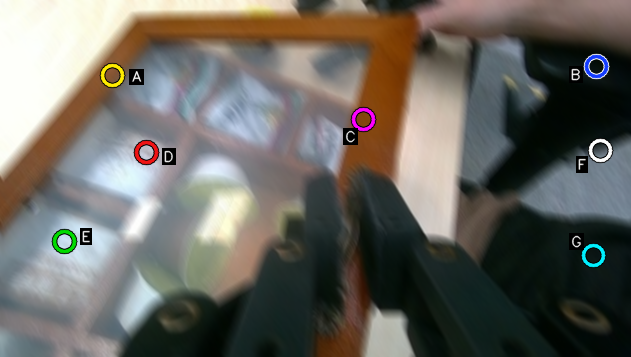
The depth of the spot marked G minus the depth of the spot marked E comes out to 5.8 inches.
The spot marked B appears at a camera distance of 12.4 inches.
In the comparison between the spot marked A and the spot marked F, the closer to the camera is the spot marked A.
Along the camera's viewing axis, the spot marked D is 7.5 inches out.
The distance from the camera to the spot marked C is 6.4 inches.
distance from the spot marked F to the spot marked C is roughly 69.0 inches
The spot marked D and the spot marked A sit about 2.7 inches from each other.
